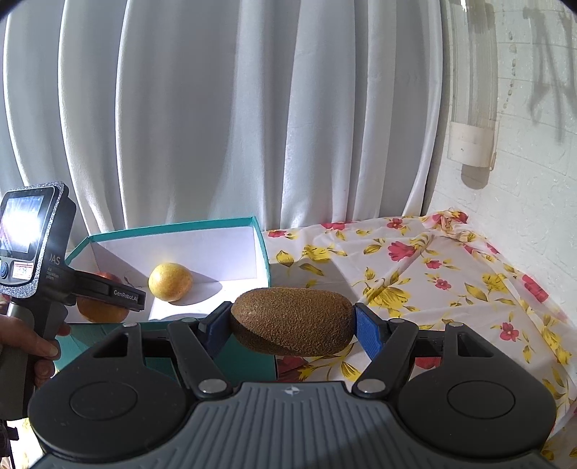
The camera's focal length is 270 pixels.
For this image, determine the depth of the teal box at (261, 248). In centimetres, please. Format: JSON
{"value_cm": 32}
Which object lies further away from the lens, the brown kiwi at (292, 319) or the yellow fruit at (170, 281)? Format: JSON
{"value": "yellow fruit"}
is the apple at (102, 310) more distant from the lens than the spot at pixel (466, 130)
Format: JSON
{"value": false}
How far is the spot at pixel (179, 136) from me, looking through this camera? In centimetres, please. Format: JSON
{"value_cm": 46}
What distance is the floral cloth at (414, 274) from the camera at? In centimetres, please. Format: JSON
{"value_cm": 45}
Depth reading at the spot at pixel (245, 429)? In centimetres, please. Format: JSON
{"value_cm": 4}
Give the depth of the spot at pixel (256, 44) relative to the camera. In centimetres, please. Format: JSON
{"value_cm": 40}
